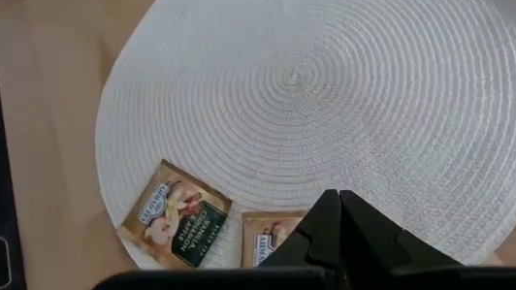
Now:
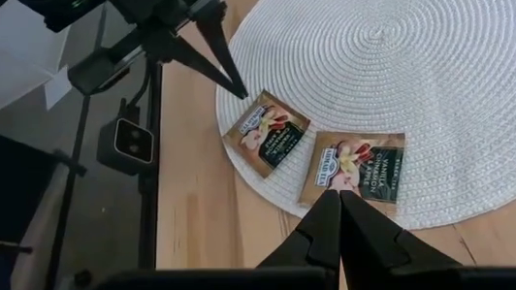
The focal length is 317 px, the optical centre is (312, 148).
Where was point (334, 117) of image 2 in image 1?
[259, 190]
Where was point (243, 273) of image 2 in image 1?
on the gripper
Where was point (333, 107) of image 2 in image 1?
[255, 176]
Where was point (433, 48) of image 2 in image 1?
[358, 94]
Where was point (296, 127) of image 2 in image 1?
[215, 209]
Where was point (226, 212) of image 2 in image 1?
out of view
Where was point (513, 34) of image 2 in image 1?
[438, 76]
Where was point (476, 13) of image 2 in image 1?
[397, 50]
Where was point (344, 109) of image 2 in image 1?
[270, 177]
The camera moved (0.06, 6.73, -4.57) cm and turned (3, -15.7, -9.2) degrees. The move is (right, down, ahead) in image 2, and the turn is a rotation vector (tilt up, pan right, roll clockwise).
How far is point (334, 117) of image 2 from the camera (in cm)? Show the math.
Same point in image 1: (259, 190)
Lens distortion: small
With the camera's turn undone = (259, 190) rotated by (-3, 15.7, 9.2) degrees = (339, 204)
Shift in y = 204 - 117 = 87 px
Pixels from centre = 204 - 148 = 56 px
Depth = (focal length * move down - pixels from centre * move ahead) / shift = (317 * 6.73 - 56 * (-4.57)) / 87 = (2133.41 - (-255.92)) / 87 = 2389.33 / 87 = 27.5 cm
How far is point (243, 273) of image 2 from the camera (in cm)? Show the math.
Same point in image 1: it moves with the camera, so can't triangulate
Estimated depth ~ 3.5 cm
